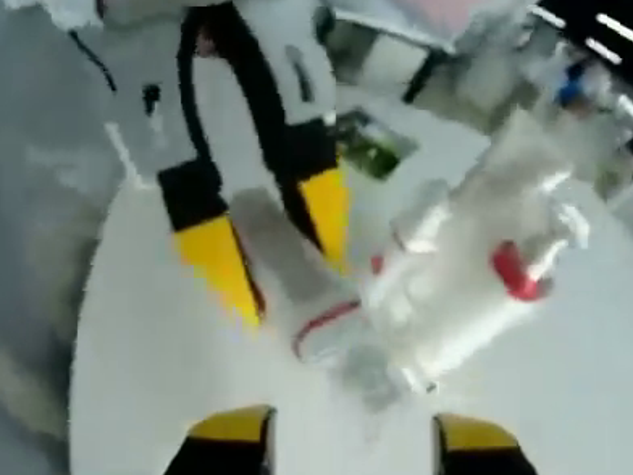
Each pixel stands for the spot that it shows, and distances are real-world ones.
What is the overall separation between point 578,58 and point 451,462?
15.099 ft

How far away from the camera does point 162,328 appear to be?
0.211m

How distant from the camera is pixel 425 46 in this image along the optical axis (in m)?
0.567

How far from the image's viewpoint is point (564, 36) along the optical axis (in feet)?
9.321

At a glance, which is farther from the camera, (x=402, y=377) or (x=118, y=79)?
(x=402, y=377)

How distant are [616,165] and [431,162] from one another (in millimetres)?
2336

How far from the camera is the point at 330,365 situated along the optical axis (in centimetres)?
23.1

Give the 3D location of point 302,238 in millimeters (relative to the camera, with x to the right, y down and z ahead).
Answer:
(-6, 0, 141)

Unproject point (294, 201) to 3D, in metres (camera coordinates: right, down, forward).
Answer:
(-0.009, -0.015, 0.139)

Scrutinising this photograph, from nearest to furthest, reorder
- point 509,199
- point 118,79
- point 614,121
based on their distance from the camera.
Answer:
1. point 118,79
2. point 509,199
3. point 614,121

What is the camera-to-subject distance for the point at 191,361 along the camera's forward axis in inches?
8.01

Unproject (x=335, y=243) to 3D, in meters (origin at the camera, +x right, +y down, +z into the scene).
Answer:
(0.008, 0.002, 0.142)

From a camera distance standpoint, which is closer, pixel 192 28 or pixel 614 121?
pixel 192 28

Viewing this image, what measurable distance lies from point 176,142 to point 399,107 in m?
0.570

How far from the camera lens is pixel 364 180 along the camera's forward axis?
1.297 ft

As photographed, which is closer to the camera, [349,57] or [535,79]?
[349,57]

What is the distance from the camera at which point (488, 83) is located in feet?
9.643

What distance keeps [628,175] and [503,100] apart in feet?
5.103

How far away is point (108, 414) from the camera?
0.529ft

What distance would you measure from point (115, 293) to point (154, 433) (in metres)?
0.102

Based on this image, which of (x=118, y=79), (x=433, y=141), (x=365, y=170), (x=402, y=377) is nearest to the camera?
(x=118, y=79)

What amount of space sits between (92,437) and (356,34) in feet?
7.076

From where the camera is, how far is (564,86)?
2.130m
